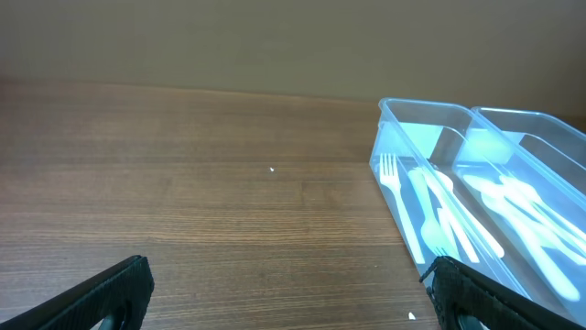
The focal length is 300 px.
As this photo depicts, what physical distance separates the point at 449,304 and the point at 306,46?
1.783 ft

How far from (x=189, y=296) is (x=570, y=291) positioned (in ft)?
1.249

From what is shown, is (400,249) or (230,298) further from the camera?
(400,249)

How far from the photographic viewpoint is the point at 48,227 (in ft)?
0.957

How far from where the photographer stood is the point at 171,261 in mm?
280

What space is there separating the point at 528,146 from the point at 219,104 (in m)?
0.515

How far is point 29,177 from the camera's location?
0.344m

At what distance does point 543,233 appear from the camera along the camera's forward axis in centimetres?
37.1

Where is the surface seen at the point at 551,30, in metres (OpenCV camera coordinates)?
(0.518, -0.271, 0.591)

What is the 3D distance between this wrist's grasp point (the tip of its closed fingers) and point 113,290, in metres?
0.049

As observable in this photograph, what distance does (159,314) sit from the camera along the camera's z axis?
0.786ft

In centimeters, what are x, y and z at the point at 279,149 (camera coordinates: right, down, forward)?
(-2.1, -2.4, 45.2)

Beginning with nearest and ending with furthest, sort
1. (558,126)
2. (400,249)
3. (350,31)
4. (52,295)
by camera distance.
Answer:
1. (52,295)
2. (400,249)
3. (558,126)
4. (350,31)

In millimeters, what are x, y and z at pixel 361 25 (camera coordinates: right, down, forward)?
(124, -259, 545)

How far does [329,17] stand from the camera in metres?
0.532

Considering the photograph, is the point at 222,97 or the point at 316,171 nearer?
the point at 316,171

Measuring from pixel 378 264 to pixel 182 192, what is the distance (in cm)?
23.6

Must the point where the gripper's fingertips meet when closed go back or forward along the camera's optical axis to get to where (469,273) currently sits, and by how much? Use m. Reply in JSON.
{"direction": "back", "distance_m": 0.017}

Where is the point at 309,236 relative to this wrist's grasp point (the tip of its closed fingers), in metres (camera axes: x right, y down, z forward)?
(0.018, 0.043, 0.229)

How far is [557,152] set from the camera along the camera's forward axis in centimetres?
41.3

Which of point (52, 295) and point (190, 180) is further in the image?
point (190, 180)

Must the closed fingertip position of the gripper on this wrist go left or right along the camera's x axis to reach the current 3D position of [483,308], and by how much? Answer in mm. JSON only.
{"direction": "right", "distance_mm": 46}

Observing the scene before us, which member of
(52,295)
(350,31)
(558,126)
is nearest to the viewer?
(52,295)

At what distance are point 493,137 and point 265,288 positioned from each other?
364 mm

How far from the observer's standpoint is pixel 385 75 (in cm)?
61.4

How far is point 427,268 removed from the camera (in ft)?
1.010

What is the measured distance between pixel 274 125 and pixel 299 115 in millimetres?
62
